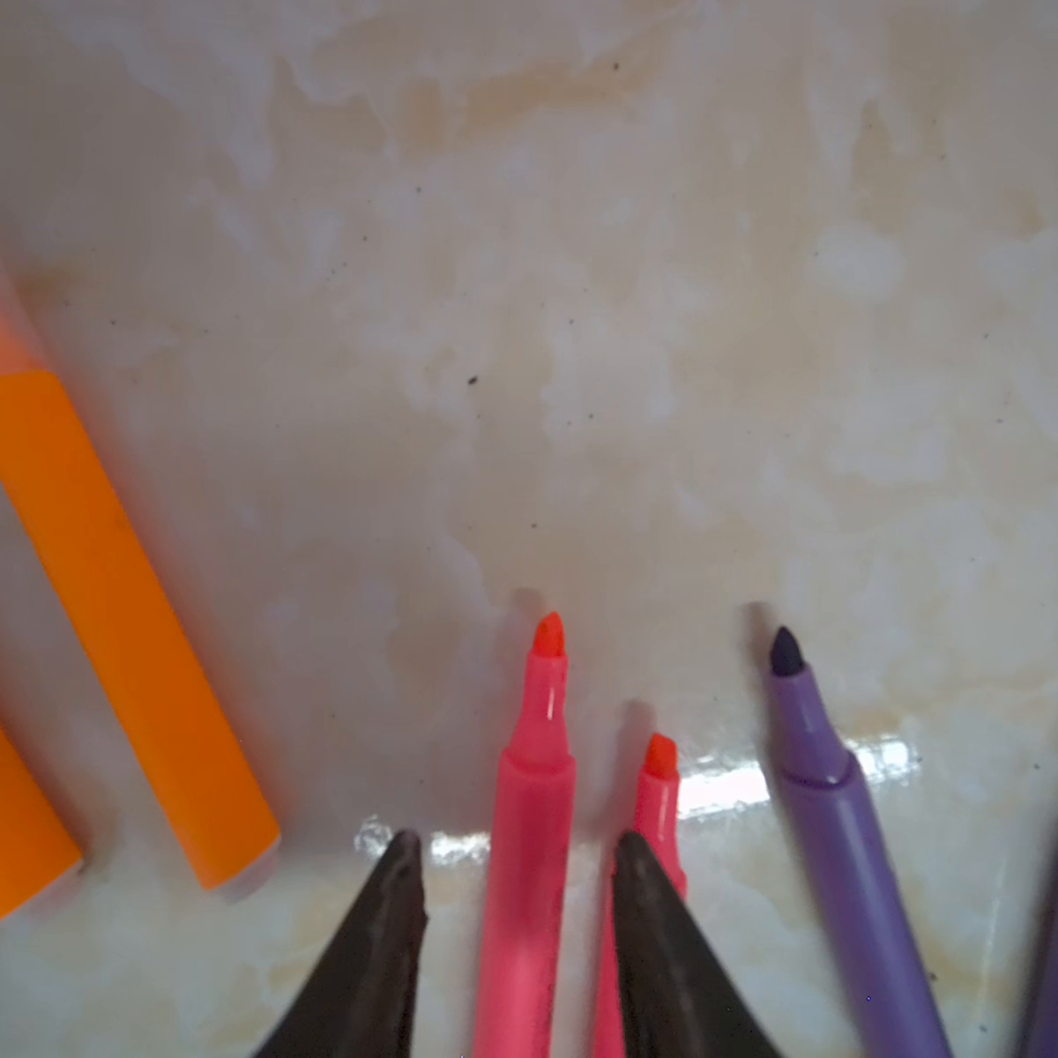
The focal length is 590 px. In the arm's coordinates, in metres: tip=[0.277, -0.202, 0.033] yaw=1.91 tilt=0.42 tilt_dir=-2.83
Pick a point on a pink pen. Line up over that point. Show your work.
Pink pen: at (539, 765)
Spot straight below the gripper: (507, 814)
Offset right in the image ≈ 0.006 m
Offset up in the image ≈ 0.008 m
Image right, in the arm's axes = (cos(yaw), sin(yaw)) = (cos(1.91), sin(1.91)) = (-0.333, 0.943)
Image up, in the arm's axes = (-sin(yaw), cos(yaw)) = (-0.943, -0.333)
Move = offset right × image right + offset up × image up = 0.006 × (-0.333, 0.943) + 0.008 × (-0.943, -0.333) = (-0.010, 0.003) m
New position = tip + move = (0.277, -0.202) + (-0.010, 0.003) = (0.267, -0.199) m
Length of the move = √((-0.010)² + 0.003²) = 0.010 m
Already lined up (within 0.02 m)? 0.010 < 0.02, so yes
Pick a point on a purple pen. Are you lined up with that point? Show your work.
Purple pen: at (827, 795)
Spot straight below the gripper: (507, 814)
Offset right in the image ≈ 0.060 m
Offset up in the image ≈ 0.003 m
Image right, in the arm's axes = (cos(yaw), sin(yaw)) = (cos(1.91), sin(1.91)) = (-0.333, 0.943)
Image up, in the arm's axes = (-sin(yaw), cos(yaw)) = (-0.943, -0.333)
Move = offset right × image right + offset up × image up = 0.060 × (-0.333, 0.943) + 0.003 × (-0.943, -0.333) = (-0.023, 0.056) m
New position = tip + move = (0.277, -0.202) + (-0.023, 0.056) = (0.254, -0.146) m
Length of the move = √((-0.023)² + 0.056²) = 0.061 m
Lined up (within 0.02 m)? 0.061 ≥ 0.02, so no
